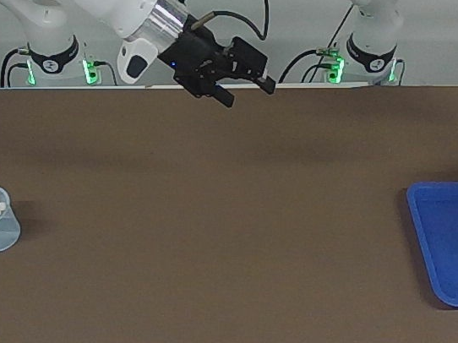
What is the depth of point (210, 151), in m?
1.13
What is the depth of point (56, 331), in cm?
89.3
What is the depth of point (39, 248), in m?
0.99
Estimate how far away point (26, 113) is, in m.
1.18
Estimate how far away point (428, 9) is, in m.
1.84
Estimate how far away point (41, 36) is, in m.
1.22
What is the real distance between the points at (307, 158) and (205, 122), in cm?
24.2
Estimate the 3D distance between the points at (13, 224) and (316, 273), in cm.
57.9
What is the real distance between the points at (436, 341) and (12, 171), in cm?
88.4
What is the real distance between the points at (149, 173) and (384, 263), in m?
0.51
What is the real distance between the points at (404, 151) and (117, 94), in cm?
66.7
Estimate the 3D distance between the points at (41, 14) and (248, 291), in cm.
78.7
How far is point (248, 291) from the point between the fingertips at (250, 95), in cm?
36.0
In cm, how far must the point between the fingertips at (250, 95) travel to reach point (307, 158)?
36.2
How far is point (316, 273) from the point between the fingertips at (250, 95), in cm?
36.7
